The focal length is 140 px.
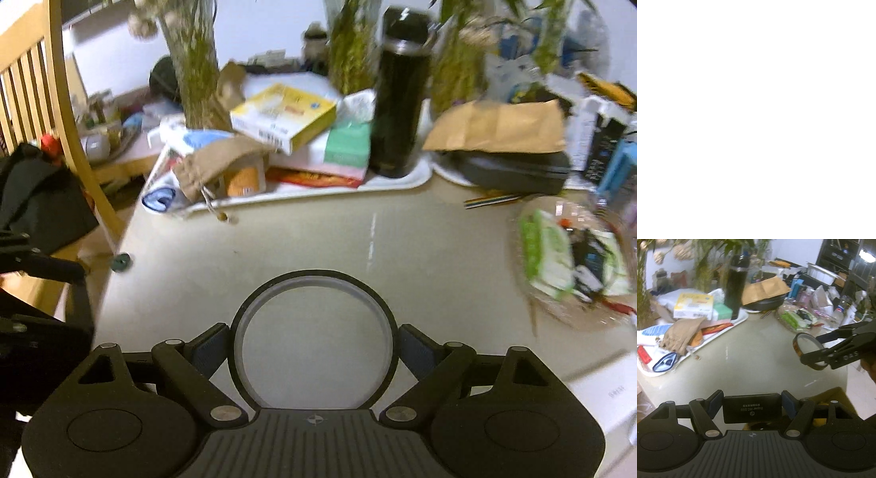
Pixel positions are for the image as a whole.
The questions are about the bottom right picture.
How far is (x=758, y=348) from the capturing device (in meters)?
0.42

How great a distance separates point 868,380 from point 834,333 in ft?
4.91

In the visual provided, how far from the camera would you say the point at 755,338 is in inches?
17.80

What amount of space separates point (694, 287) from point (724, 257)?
0.27 m

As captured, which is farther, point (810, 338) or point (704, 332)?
point (704, 332)

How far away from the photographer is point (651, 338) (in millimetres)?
290

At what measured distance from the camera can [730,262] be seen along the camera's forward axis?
0.36 metres

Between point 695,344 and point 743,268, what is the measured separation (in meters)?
0.28

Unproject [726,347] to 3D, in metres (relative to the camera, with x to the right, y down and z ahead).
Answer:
(-0.089, -0.033, 0.394)

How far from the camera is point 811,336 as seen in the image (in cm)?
27.8

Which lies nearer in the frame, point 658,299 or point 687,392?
point 687,392

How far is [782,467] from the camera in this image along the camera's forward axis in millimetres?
38

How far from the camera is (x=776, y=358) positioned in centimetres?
40.9

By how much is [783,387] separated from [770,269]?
0.68 metres

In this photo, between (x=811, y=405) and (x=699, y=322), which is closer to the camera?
(x=811, y=405)

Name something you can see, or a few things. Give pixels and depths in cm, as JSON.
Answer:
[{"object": "open cardboard box", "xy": [833, 393], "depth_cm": 28.4}, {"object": "black flask", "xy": [735, 290], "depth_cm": 42.0}, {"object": "white tray", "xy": [724, 329], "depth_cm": 42.1}, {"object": "black rectangular case", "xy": [751, 411], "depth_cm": 14.1}]

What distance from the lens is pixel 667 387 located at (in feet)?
0.86

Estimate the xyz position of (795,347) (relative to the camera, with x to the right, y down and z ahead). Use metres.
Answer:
(0.070, -0.021, 0.243)
